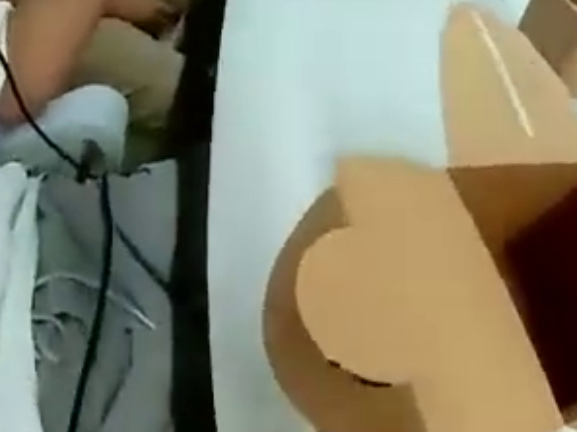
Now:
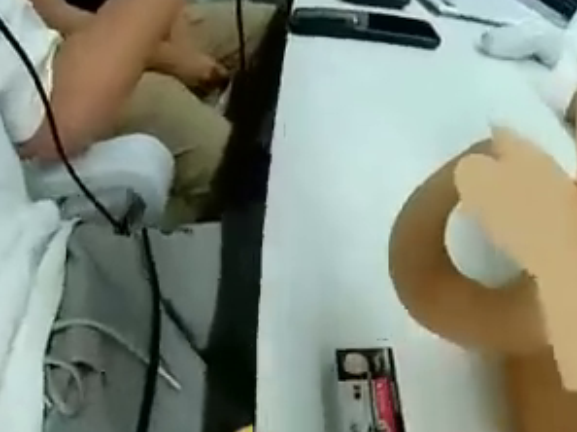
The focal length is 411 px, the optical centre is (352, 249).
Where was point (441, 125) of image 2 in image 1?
[380, 58]
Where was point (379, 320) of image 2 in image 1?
hidden
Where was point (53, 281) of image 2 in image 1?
[28, 242]
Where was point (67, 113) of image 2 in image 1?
[25, 77]
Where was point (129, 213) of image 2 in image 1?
[89, 158]
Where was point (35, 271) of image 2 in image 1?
[11, 236]
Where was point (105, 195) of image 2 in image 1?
[66, 144]
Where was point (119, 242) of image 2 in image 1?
[83, 191]
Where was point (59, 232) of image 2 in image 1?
[27, 194]
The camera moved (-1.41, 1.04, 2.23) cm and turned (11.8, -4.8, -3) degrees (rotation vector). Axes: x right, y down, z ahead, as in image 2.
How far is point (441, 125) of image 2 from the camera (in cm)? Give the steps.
Match in image 1: (380, 58)
Lens distortion: too large to triangulate
Estimated depth ≈ 30.7 cm
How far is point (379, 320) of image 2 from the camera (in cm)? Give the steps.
Match in image 1: hidden, so can't triangulate
Estimated depth ≈ 18.8 cm
